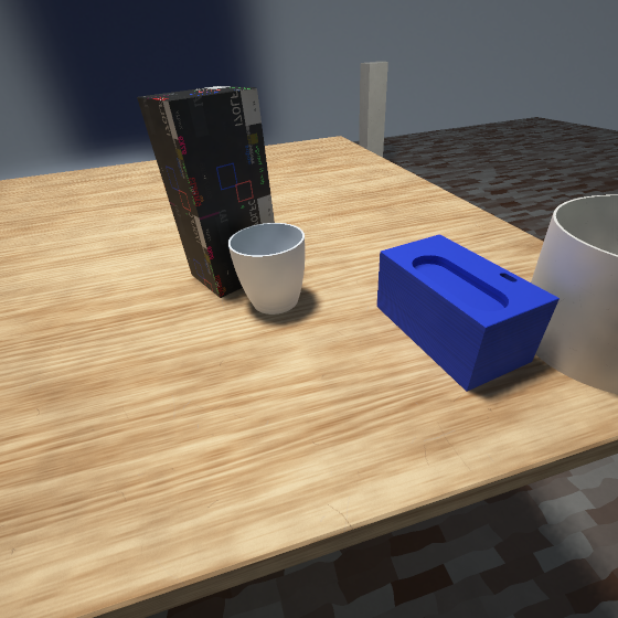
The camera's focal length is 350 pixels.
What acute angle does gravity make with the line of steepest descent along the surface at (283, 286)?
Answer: 9°
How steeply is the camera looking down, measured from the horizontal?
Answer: 36°
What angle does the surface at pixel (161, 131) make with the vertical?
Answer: 0°
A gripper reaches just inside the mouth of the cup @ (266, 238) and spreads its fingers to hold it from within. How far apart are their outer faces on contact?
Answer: 3.2 in
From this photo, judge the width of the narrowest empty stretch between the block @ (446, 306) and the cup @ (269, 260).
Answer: 3.2 in
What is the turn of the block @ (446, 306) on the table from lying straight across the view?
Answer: 66°
